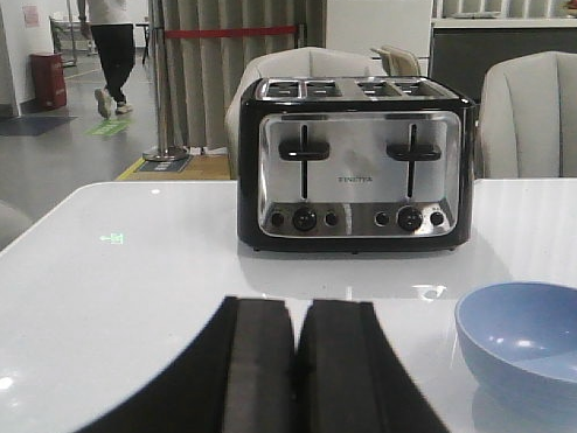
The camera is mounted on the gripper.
In terms of distance to the camera, which is greater: the point at x=82, y=274 or the point at x=449, y=405?
(A) the point at x=449, y=405
(B) the point at x=82, y=274
(B) the point at x=82, y=274
Distance of the point at x=5, y=369 from the lens?
(A) 30.6 cm
(B) 45.2 cm
(C) 66.7 cm
(B) 45.2 cm
depth from camera for the point at x=83, y=423
(A) 20.6 cm
(B) 39.1 cm
(C) 10.9 cm
(B) 39.1 cm
Judge whether the point at x=432, y=285 lies more than 46 cm away from the camera.
(A) No
(B) Yes
(B) Yes
How far off is the point at x=276, y=170 from whoever took this picture?
(A) 61.1 cm
(B) 516.8 cm
(C) 253.7 cm
(D) 124.5 cm
(A) 61.1 cm
what is distance of the point at x=501, y=414 to the camera
(A) 133.5 cm
(B) 72.5 cm
(C) 21.3 cm
(D) 39.3 cm
(D) 39.3 cm
how far is it the point at x=501, y=414 to the point at x=83, y=423
(A) 57.2 cm
(B) 28.3 cm
(B) 28.3 cm
